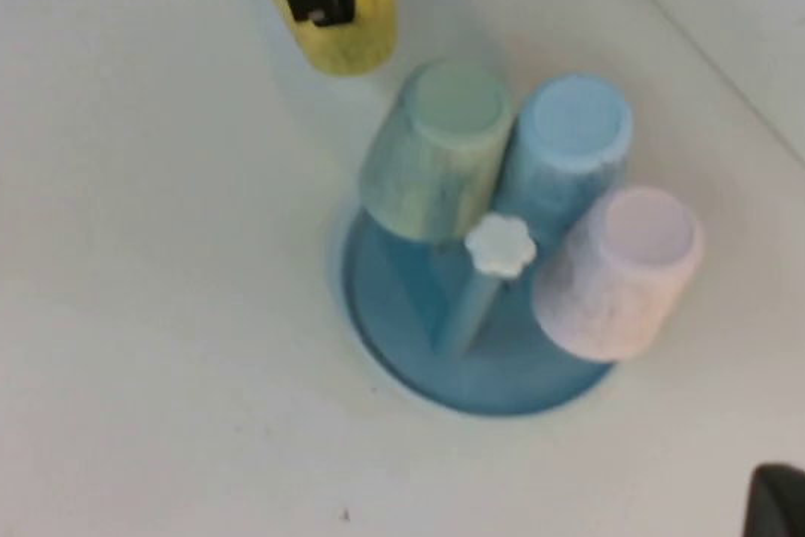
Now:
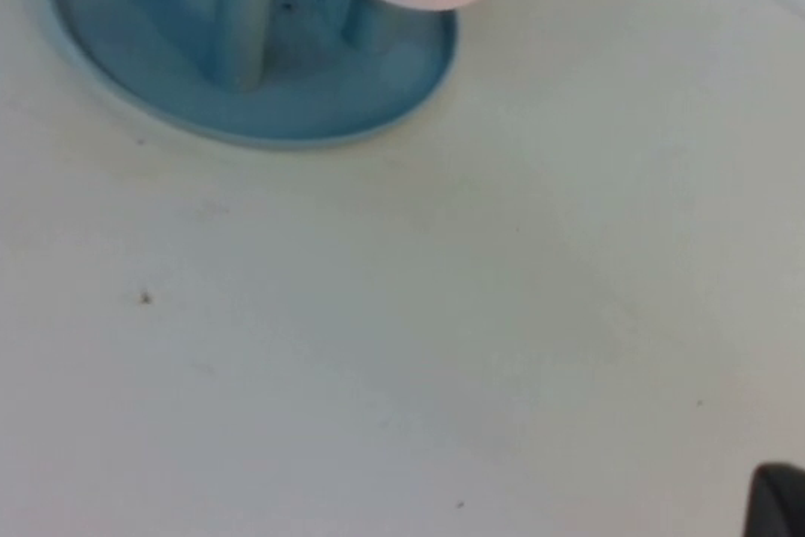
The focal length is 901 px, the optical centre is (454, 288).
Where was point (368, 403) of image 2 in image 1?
out of view
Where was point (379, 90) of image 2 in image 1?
[553, 373]
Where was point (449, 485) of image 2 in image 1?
out of view
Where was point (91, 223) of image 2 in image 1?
[325, 450]
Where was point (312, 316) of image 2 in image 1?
out of view
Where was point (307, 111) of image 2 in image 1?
[493, 384]
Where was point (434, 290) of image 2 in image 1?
out of view
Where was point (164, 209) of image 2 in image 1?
[373, 448]
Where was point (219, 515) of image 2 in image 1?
out of view
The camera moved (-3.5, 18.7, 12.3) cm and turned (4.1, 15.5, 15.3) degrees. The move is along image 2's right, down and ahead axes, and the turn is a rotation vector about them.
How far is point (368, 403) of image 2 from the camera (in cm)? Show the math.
Match in image 1: out of view, so can't triangulate
Depth by eye ≈ 34.3 cm
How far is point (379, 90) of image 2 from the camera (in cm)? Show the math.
Match in image 1: (553, 373)
Lens distortion: small
Corrected for the turn = (553, 373) rotated by (-4.1, -15.5, -15.3) degrees = (338, 442)
Disparity in y = 442 − 90 = 352 px
Pixels from centre = 442 − 288 = 154 px
Depth = (focal length × move down − pixels from centre × move ahead) / disparity = (901 × 18.7 − 154 × 12.3) / 352 = (16848.7 − 1894.2) / 352 = 14954.5 / 352 = 42.5 cm
